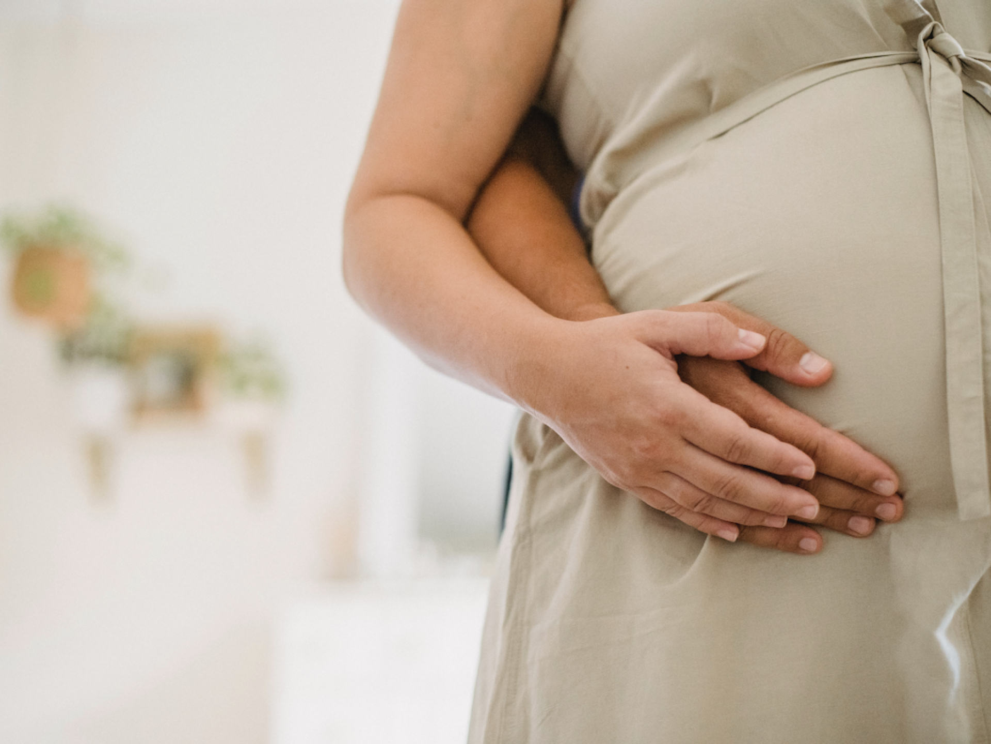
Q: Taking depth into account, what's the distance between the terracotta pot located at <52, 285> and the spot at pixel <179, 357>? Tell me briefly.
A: Around 31.4 cm.
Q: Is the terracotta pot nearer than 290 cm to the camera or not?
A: yes
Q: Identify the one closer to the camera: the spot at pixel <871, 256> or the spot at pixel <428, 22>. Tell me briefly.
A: the spot at pixel <871, 256>
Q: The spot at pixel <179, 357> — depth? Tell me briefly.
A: Looks like 195.8 cm.
